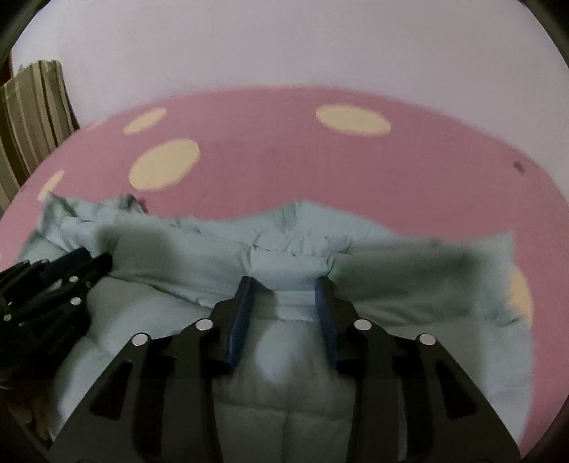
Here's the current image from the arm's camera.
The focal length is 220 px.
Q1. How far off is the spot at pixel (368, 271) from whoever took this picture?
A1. 10.8 centimeters

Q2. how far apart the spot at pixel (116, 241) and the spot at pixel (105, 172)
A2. 16.7 centimeters

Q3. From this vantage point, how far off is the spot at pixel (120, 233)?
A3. 12.7 centimeters

